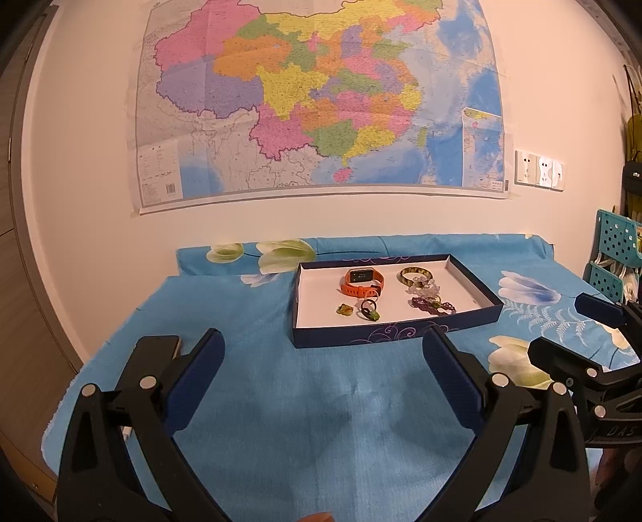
**Question:** What's the distance from my viewpoint to the green stone @ [369, 314]?
**Answer:** 0.330 m

**Question:** Depth estimate for the small green-yellow pendant @ [344, 309], please.
**Answer:** 0.341 m

**Question:** which is nearer, the wall @ [321, 217] or the spot at pixel [307, 335]
**Answer:** The spot at pixel [307, 335]

**Question:** Need depth of the dark blue tray @ [395, 333] from the camera.
**Answer:** 0.282 m

**Question:** Any idea how far the small green-yellow pendant @ [344, 309] is from the dark blue tray @ [395, 333]?
**Answer:** 0.086 m

**Question:** Tell me how far into the scene the spot at pixel [321, 164] sits, measured from the camera.
**Answer:** 0.466 m

